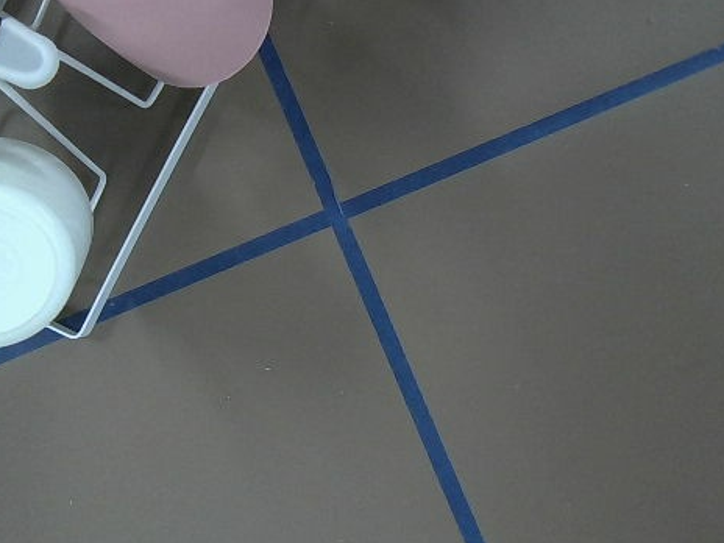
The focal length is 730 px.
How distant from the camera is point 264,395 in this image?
399 millimetres

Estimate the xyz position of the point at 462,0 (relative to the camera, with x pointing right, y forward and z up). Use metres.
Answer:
(0.057, 0.410, 0.153)

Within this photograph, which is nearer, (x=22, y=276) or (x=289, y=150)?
(x=22, y=276)

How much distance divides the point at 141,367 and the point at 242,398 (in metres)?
0.06

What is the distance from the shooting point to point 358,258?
403 millimetres

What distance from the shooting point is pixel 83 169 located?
1.299 feet

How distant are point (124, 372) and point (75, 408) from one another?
33 millimetres

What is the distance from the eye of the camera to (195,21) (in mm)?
289

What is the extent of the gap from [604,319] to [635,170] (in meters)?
0.09

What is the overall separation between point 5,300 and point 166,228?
161mm

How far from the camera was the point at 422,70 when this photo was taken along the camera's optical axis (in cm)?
40.8

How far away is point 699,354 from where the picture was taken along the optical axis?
0.41 meters

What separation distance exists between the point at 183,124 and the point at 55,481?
0.21m

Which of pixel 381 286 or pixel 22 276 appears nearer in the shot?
pixel 22 276

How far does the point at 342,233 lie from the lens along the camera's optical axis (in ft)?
1.32

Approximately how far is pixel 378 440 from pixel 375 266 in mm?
96

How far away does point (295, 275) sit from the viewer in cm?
40.2

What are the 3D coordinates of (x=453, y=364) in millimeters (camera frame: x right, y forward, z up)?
(50, 404, -51)

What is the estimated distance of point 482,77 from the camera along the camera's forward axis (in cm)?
40.9

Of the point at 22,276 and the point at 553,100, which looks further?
the point at 553,100

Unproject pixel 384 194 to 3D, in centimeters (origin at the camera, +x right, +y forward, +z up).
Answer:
(1.3, 40.5, 4.3)
